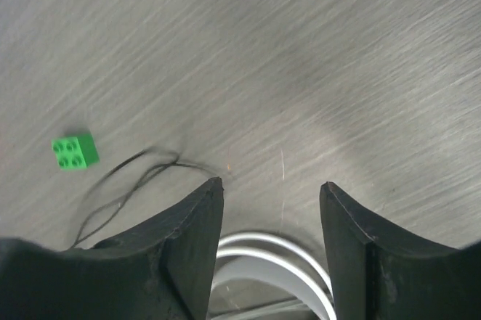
Prompt: How close are the fingertips to the green block, distance-wise?
A) 9.9 inches
B) 4.5 inches
Response: A)

